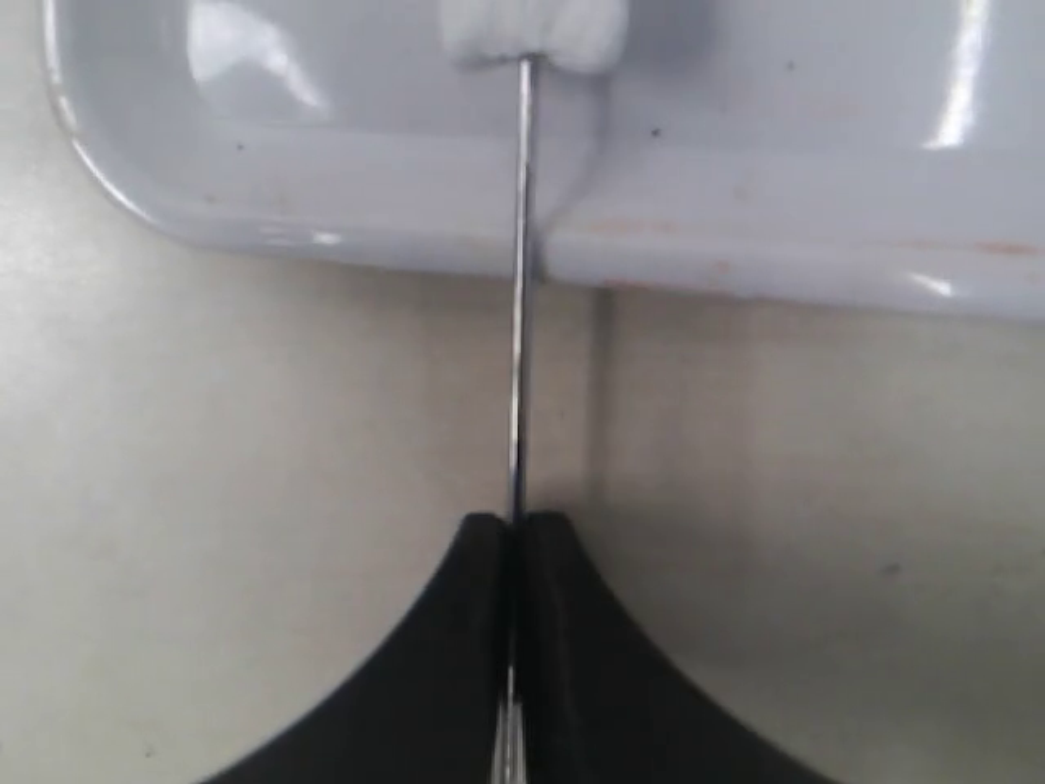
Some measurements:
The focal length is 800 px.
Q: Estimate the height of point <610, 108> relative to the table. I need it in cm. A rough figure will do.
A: 0 centimeters
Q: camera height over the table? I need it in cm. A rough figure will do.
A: 13 centimeters
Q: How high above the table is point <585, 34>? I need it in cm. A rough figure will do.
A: 2 centimeters
